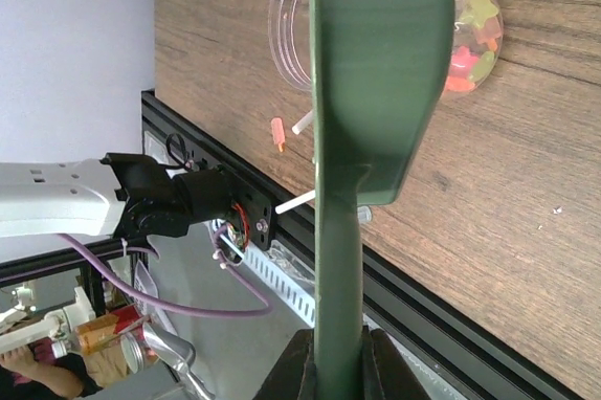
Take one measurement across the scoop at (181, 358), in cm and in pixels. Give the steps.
Actual size ≈ 5.4 cm
Edges: (172, 368), (193, 346)
Size in pixels = sqrt((193 - 172)^2 + (368 - 346)^2) = 30 px
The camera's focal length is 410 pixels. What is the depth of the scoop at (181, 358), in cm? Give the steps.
Distance from the camera = focal length * actual size / size in pixels = 410 * 5.4 / 30 = 73.8 cm
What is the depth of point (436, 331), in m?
0.328
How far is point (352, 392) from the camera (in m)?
0.073
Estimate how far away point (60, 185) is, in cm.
36.1
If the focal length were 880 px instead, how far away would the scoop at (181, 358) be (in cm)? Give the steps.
Distance from the camera = focal length * actual size / size in pixels = 880 * 5.4 / 30 = 158.4 cm
